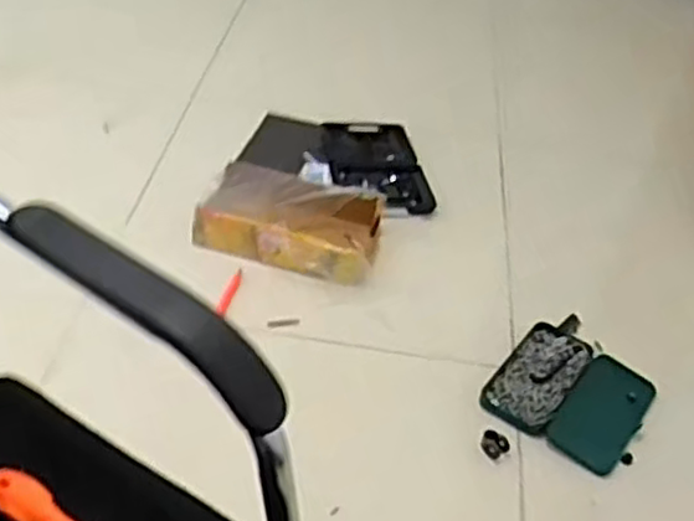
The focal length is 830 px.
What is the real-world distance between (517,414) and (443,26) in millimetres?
1404

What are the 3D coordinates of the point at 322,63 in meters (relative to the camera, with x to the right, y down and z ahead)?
(-0.071, -0.561, 2.359)

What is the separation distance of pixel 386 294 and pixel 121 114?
853 mm

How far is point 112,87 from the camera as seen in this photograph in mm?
2074

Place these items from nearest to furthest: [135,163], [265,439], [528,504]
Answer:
[265,439], [528,504], [135,163]

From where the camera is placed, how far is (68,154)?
73.41 inches

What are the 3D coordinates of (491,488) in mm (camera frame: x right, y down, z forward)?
(224, 354, 1298)

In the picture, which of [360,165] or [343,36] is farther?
[343,36]

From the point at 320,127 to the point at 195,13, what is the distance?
708mm

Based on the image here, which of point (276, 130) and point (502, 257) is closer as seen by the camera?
point (502, 257)

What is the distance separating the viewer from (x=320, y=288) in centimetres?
161.4

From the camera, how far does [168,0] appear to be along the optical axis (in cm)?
245.9

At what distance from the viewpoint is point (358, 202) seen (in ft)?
5.588

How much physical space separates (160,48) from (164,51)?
0.021 meters

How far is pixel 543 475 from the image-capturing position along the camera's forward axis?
134.9cm

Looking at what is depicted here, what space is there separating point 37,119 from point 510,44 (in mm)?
1255

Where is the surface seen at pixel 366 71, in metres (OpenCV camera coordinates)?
(0.056, -0.531, 2.323)

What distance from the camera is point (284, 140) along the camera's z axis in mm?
1981

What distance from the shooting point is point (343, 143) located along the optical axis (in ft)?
6.445

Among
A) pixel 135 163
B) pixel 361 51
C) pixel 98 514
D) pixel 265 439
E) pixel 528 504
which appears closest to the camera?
pixel 265 439

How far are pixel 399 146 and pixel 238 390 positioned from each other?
1.407 metres

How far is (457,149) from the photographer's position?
2.115m

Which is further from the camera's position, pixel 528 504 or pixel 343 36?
pixel 343 36
